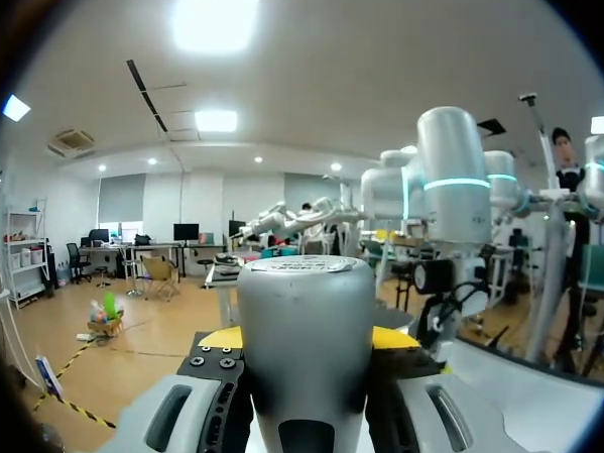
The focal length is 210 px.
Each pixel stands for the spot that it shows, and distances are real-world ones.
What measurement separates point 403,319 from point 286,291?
683mm

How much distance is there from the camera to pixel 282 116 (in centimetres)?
276.8

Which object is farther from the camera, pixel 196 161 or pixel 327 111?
pixel 196 161

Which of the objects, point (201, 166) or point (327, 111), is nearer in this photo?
point (327, 111)

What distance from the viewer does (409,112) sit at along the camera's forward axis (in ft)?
7.753

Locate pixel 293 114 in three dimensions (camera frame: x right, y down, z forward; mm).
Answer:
(-129, -1584, 2728)

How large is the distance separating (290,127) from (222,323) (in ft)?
9.549

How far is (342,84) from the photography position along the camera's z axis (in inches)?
78.37

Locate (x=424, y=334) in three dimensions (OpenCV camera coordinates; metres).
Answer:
(0.174, 0.154, 0.242)

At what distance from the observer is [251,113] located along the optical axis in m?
2.623

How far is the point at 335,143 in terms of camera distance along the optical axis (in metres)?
3.765

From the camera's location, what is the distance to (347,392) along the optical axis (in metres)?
0.060

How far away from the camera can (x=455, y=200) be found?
0.204m

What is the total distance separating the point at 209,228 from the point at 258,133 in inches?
95.67

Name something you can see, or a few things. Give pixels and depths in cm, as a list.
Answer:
- grey probe (305,299): 6.0 cm

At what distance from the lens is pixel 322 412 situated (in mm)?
56

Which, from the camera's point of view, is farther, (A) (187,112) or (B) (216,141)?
(B) (216,141)

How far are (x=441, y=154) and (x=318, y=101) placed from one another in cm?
264.8
